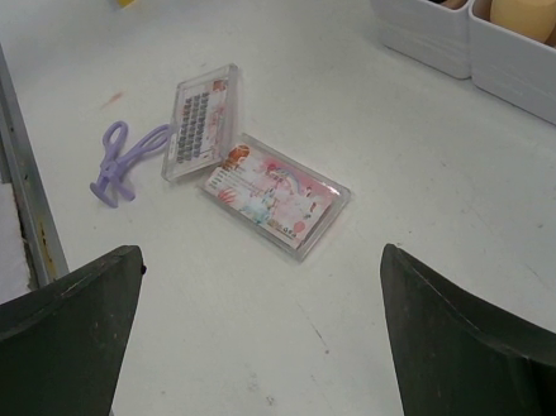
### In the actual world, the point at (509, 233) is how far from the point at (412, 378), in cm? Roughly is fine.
23 centimeters

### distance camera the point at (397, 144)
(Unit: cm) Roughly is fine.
38 centimeters

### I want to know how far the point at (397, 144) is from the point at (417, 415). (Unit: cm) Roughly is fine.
29 centimeters

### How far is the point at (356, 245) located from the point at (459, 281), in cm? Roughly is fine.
7 centimeters

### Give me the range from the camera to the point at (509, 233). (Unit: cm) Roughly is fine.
32 centimeters

